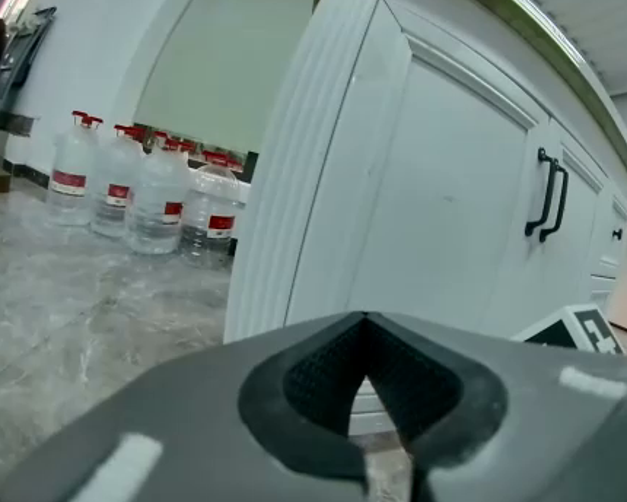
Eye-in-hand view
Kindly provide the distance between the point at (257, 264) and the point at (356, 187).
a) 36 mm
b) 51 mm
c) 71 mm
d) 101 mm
d
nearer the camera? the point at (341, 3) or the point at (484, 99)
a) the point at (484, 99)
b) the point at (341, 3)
b
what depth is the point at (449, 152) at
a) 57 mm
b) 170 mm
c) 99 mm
b
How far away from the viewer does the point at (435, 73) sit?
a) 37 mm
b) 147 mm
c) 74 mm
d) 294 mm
b
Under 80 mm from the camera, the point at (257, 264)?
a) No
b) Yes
a
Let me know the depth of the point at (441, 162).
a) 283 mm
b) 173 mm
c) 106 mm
b
